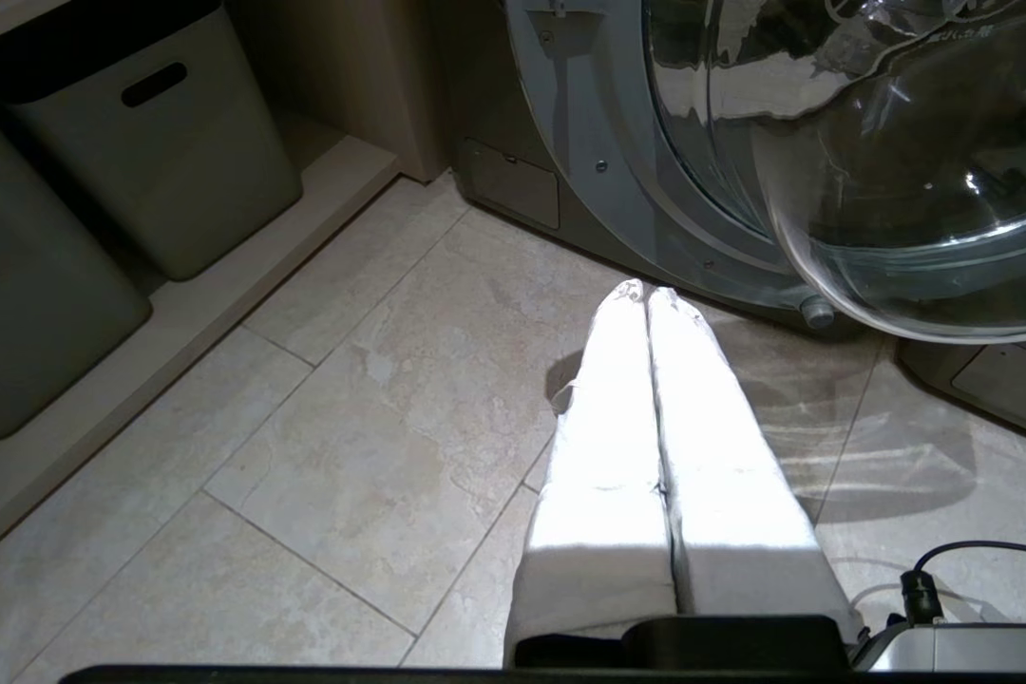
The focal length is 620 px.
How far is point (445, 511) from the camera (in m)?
0.752
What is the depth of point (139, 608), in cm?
69.2
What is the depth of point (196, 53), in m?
0.724
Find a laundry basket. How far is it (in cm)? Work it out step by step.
Position in the image: (121, 77)
Edge pixels: (68, 170), (252, 76)
Size in pixels = sqrt((252 - 68)^2 + (170 - 76)^2) = 207 px
True size ≈ 23.4 cm
Depth = focal length * true size / size in pixels = 620 * 23.4 / 207 = 70.1 cm
